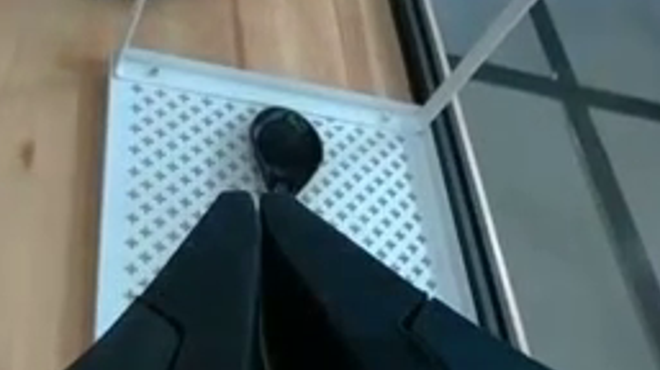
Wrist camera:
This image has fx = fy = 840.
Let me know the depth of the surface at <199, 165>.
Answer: 513 mm
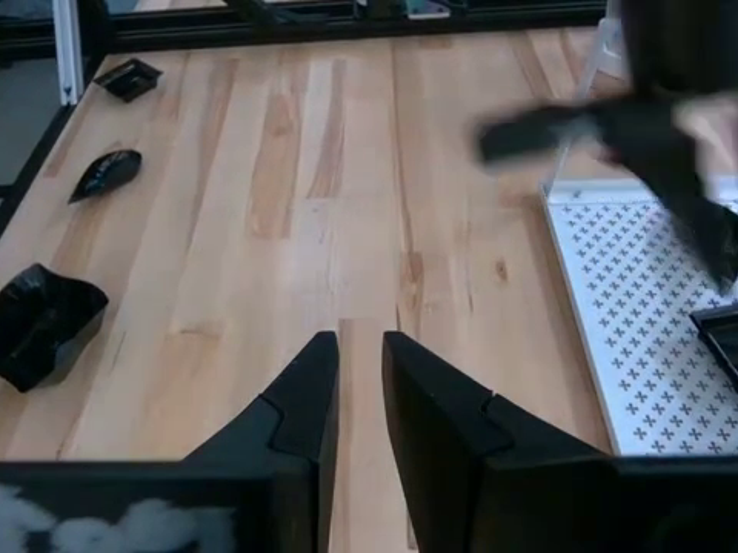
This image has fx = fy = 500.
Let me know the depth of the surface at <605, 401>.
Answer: 332 mm
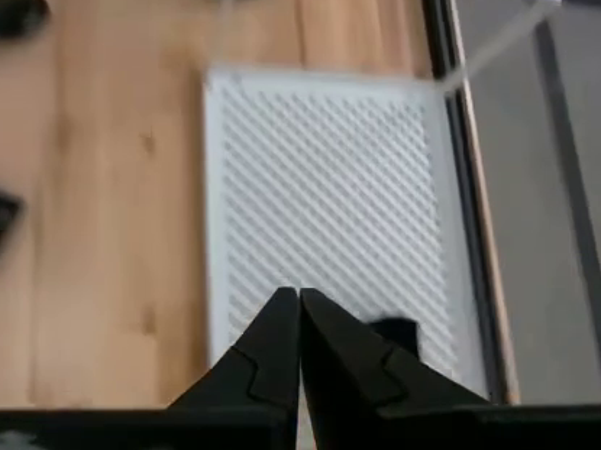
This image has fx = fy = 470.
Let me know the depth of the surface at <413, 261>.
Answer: 424 mm
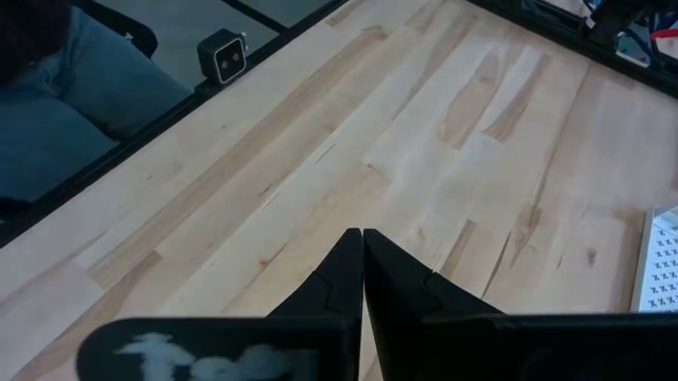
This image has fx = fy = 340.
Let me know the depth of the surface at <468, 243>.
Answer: 346 mm
